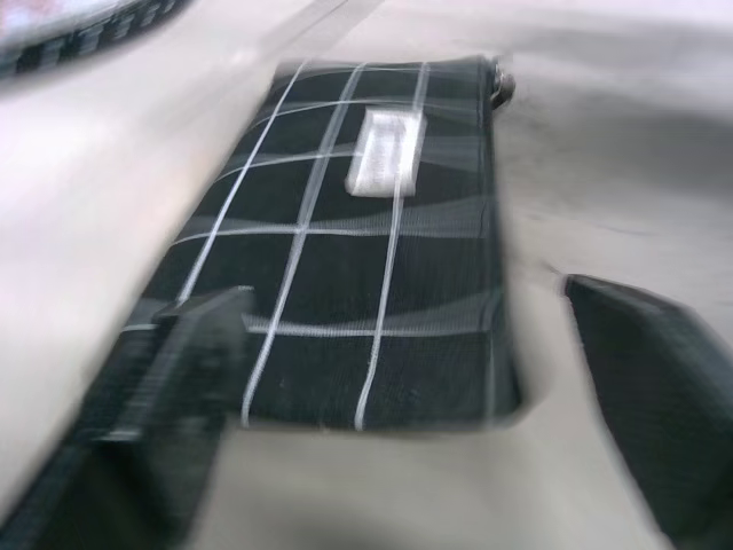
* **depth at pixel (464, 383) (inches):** 4.8
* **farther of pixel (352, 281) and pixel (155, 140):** pixel (155, 140)
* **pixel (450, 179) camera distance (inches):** 7.1
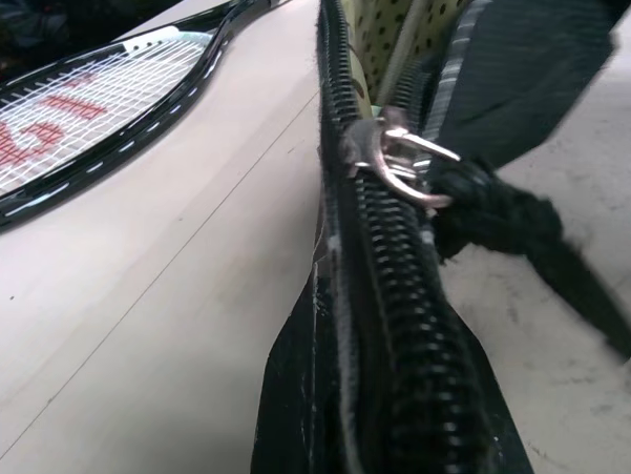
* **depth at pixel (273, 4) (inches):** 21.0
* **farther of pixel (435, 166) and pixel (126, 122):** pixel (126, 122)
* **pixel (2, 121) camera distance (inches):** 15.9
